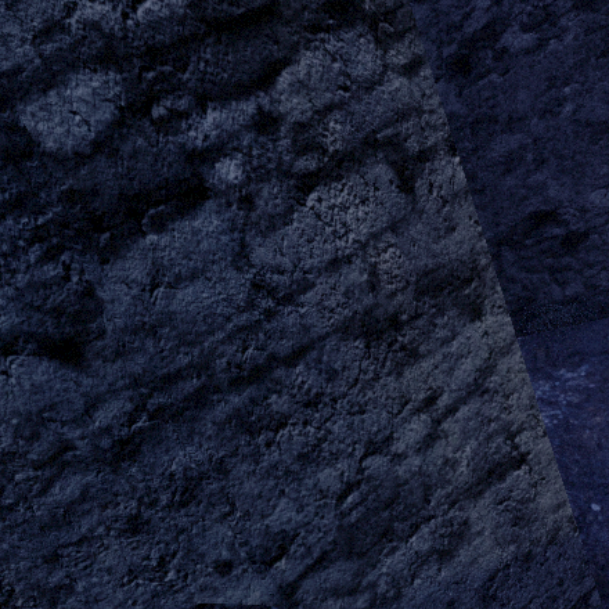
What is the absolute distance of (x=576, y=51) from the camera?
3601 millimetres

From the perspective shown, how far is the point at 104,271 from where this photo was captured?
1068 mm

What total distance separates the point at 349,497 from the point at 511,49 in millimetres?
3921

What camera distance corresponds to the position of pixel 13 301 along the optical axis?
1.01m

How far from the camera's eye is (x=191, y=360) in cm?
118

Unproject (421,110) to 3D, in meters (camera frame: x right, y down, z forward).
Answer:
(0.34, -0.57, 1.29)

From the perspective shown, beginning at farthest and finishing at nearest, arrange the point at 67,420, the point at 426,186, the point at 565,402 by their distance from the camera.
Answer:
1. the point at 565,402
2. the point at 426,186
3. the point at 67,420

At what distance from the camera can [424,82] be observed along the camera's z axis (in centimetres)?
127

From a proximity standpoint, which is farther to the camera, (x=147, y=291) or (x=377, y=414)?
(x=377, y=414)

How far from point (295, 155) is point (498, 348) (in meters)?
1.00

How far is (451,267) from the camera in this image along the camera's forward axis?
1.43 metres

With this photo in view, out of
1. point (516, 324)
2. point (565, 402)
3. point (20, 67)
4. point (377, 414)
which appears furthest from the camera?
point (516, 324)

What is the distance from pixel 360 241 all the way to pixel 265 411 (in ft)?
1.87

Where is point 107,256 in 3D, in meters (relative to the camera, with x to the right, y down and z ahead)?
(-0.46, -0.11, 1.06)

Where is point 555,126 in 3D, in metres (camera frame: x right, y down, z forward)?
(2.22, -1.57, 3.86)

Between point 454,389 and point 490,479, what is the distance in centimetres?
46

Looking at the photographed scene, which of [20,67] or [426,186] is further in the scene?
[426,186]

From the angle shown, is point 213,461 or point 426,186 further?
point 426,186

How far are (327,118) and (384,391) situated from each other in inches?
33.1

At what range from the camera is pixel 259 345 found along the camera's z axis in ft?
4.08

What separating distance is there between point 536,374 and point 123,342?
418 cm

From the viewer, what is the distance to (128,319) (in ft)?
3.63

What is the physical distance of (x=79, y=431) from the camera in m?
1.12
